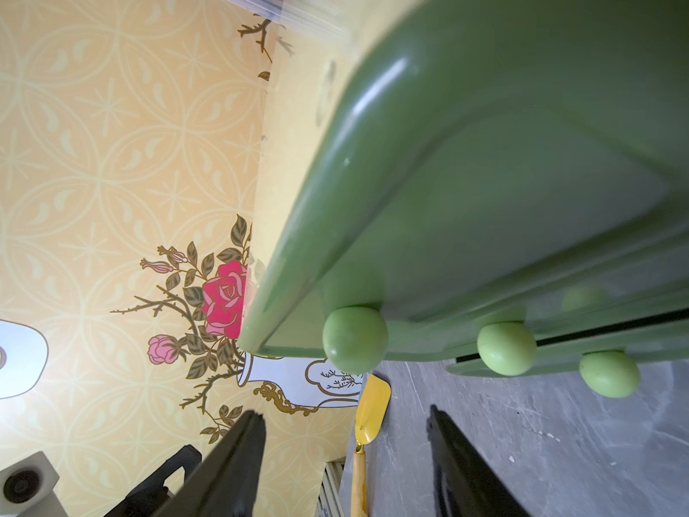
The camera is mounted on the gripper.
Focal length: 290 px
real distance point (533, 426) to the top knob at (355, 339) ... 8.4 inches.
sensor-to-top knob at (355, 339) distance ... 3.9 inches.
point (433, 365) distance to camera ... 13.3 inches.
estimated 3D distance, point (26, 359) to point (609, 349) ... 25.7 inches.
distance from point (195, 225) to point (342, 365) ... 17.8 inches.
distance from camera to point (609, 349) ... 5.8 inches.
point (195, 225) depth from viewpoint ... 18.5 inches.
